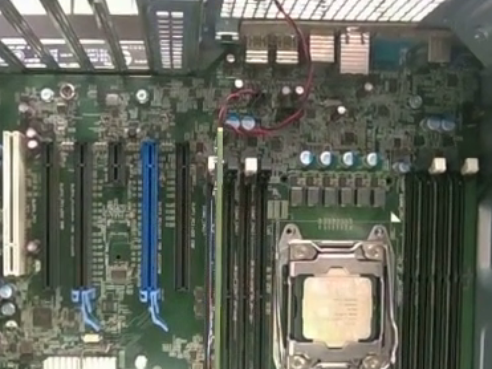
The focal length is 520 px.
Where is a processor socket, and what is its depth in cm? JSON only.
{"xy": [333, 290], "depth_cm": 32.2}
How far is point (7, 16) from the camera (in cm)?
23.6
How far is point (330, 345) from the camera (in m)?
0.324
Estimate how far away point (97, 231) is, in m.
0.324
